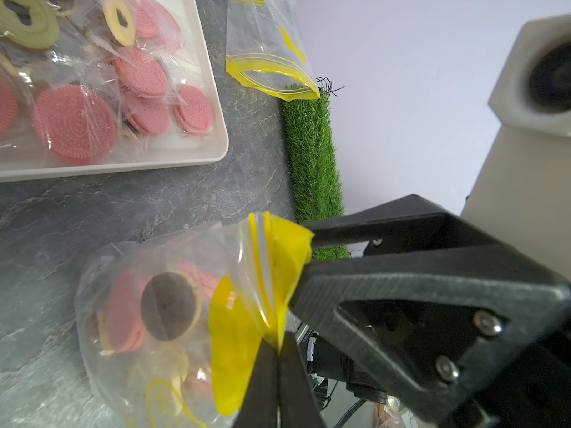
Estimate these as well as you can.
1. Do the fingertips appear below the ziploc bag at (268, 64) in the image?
yes
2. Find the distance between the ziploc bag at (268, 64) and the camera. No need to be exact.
around 336 millimetres
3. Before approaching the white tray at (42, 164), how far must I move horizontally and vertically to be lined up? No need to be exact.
left by 143 millimetres, then up by 45 millimetres
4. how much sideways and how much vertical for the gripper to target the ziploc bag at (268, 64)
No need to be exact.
left by 5 millimetres, then up by 107 millimetres
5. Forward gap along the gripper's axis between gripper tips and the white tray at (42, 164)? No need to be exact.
around 84 millimetres
